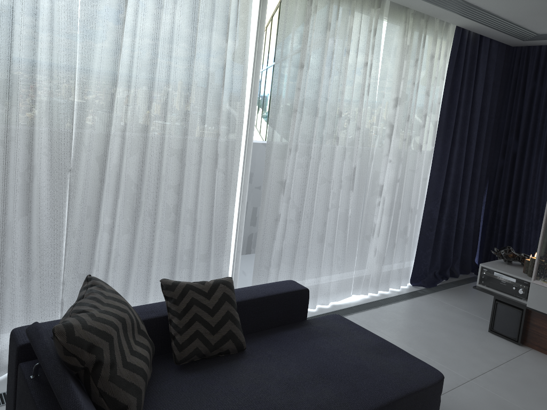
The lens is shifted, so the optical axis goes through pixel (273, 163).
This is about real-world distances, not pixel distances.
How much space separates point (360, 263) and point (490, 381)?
1.40m

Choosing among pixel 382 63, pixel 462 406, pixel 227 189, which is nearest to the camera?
pixel 462 406

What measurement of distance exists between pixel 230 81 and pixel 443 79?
7.69 feet

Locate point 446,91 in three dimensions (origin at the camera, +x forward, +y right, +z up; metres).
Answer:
(4.53, 1.66, 0.69)

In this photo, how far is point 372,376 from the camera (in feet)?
7.66

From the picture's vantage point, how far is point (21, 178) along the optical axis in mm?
2443

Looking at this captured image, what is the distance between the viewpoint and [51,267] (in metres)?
2.60

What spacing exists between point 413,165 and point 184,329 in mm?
2881

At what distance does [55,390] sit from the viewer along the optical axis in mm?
1538

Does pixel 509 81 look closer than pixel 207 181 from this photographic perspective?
No

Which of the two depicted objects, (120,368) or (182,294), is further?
(182,294)

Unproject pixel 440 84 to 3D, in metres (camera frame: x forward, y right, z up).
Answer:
(4.47, 1.59, 0.74)

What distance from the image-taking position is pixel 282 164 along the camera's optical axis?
134 inches

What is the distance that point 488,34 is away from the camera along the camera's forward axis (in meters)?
4.64

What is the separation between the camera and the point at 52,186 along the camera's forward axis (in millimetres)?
2528

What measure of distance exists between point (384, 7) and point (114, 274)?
2.89 meters

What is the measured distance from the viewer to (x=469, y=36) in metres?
4.63

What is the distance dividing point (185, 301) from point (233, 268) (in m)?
1.16

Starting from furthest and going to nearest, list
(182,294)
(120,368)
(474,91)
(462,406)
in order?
(474,91), (462,406), (182,294), (120,368)

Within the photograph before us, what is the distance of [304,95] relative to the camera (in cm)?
345

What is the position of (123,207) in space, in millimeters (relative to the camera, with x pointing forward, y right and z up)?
(2834, -900, -271)

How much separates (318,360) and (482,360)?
5.18ft

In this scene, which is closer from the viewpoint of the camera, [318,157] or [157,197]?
[157,197]
